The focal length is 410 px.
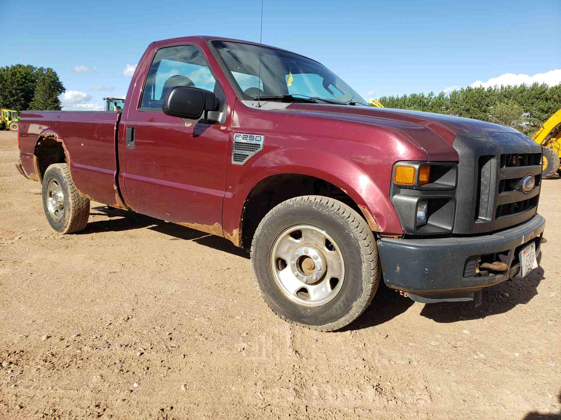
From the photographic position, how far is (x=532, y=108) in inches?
2092

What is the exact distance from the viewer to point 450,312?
10.5 feet

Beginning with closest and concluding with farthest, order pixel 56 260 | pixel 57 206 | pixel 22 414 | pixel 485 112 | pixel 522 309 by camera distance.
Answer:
pixel 22 414 → pixel 522 309 → pixel 56 260 → pixel 57 206 → pixel 485 112

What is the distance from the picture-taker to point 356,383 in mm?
2244

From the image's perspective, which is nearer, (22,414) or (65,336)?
(22,414)

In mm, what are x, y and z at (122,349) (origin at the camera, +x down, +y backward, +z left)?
(860, -2512, 973)

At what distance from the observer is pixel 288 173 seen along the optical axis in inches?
110

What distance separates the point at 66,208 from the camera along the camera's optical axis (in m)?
4.92

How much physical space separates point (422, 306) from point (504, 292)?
0.87 metres

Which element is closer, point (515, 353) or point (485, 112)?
point (515, 353)

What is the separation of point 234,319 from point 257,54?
233 centimetres

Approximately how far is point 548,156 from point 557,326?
12.1m

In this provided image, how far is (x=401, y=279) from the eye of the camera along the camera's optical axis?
2357mm

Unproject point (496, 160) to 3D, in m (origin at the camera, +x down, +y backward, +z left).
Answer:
(-0.30, -2.48, -1.31)

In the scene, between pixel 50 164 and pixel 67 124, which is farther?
pixel 50 164

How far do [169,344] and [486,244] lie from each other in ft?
6.67

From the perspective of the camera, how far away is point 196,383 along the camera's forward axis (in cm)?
220

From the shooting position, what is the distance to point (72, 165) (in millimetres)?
4660

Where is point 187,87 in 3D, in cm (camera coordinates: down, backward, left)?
(-91, -303, 69)

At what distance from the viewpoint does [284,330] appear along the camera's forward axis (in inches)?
112

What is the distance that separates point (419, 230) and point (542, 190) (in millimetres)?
10014

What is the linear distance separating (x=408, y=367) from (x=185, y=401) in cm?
129

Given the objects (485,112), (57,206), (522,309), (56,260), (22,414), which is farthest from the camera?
(485,112)
